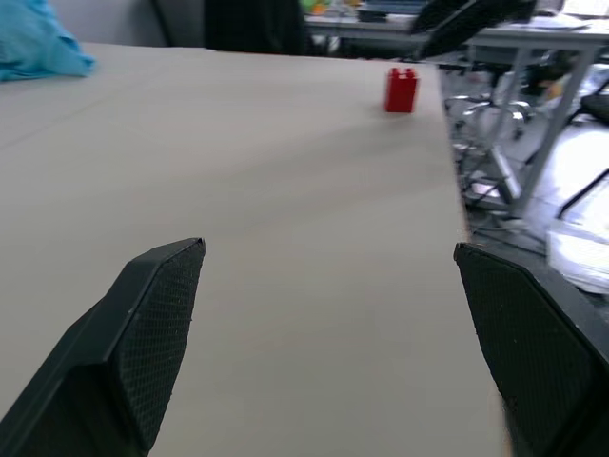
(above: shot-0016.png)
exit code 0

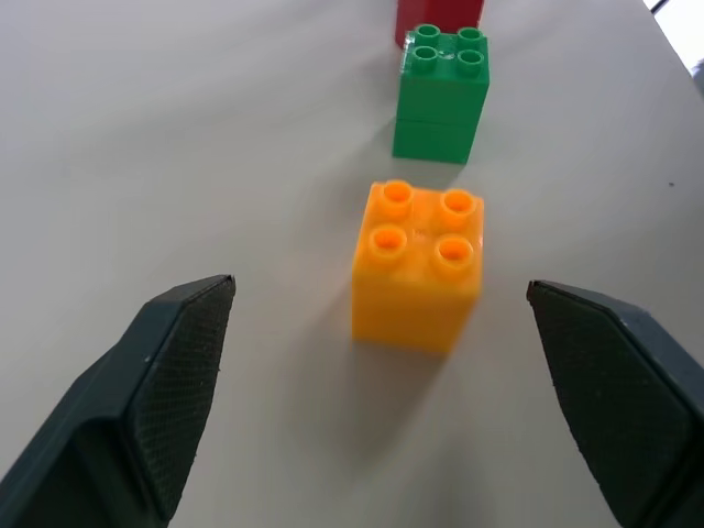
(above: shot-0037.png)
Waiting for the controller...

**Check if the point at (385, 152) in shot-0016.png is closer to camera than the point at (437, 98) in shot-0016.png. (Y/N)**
Y.

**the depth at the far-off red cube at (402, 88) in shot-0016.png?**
0.432 m.

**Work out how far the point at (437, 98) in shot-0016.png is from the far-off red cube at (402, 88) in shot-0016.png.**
0.079 m.

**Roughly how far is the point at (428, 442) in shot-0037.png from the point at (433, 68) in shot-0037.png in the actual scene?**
0.127 m.

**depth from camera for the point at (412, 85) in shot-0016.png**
0.429 m.

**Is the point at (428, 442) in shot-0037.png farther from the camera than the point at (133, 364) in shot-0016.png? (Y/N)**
Y.

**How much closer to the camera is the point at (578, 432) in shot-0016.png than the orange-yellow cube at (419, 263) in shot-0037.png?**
0.049 m.

